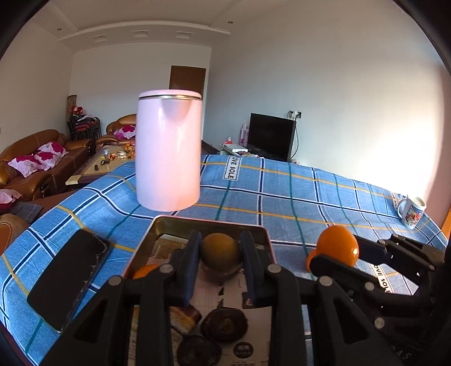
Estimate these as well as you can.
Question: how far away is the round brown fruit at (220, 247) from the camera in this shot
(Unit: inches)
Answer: 4.0

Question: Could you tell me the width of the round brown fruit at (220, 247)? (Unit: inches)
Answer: 0.9

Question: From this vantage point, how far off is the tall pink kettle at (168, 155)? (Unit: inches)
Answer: 10.7

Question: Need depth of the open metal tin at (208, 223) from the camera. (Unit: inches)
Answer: 8.8

